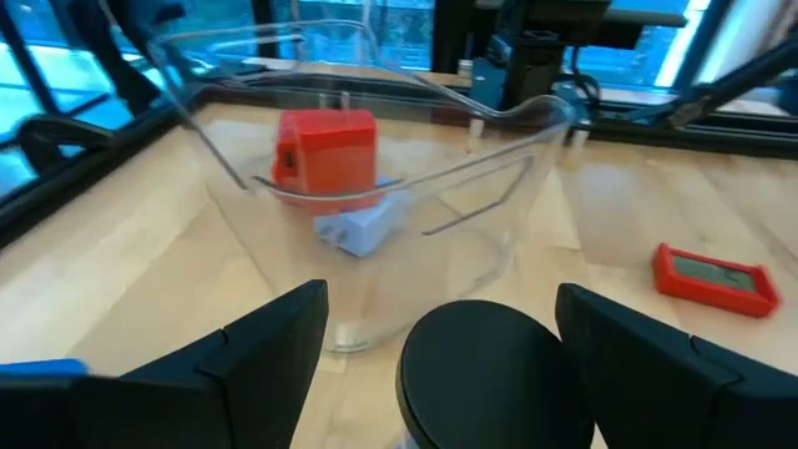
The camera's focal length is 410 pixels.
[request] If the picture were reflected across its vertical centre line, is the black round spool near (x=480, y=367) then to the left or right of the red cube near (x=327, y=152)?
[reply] Left.
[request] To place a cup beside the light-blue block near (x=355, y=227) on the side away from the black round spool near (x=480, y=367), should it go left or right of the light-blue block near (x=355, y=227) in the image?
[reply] Left.
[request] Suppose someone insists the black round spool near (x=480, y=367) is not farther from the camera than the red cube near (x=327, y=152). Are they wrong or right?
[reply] Right.
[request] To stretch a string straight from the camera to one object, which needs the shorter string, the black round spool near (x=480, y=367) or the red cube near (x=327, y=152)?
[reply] The black round spool.
